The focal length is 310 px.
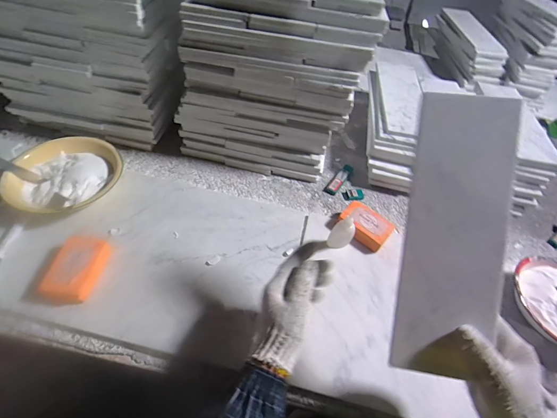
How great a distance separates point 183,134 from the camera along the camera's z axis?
659 mm

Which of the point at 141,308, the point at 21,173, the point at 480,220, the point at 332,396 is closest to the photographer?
the point at 480,220

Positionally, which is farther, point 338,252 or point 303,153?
point 303,153

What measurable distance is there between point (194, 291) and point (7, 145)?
529 mm

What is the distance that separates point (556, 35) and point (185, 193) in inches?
41.82

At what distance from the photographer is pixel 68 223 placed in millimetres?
531

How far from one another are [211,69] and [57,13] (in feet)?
0.845

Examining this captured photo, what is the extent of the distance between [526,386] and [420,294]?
4.76 inches

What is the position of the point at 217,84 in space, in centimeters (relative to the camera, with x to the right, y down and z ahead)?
(-11.1, -22.5, 55.8)

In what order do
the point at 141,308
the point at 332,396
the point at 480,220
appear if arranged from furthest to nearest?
1. the point at 141,308
2. the point at 332,396
3. the point at 480,220

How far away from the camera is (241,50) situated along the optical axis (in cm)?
50.6

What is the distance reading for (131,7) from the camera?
477 millimetres

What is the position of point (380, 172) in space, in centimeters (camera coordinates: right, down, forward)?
(21.7, -7.8, 65.4)

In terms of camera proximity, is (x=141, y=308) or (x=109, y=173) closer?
(x=141, y=308)

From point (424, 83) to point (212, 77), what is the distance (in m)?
0.538

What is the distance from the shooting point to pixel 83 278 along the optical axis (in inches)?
17.96

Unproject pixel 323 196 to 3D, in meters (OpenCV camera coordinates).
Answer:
(0.097, -0.027, 0.660)

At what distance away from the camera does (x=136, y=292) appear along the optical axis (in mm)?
483

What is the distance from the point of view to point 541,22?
0.876 meters

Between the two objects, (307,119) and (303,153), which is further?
(303,153)

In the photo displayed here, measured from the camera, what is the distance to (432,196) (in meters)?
0.339

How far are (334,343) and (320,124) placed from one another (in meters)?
0.387

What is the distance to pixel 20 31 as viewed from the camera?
525 mm
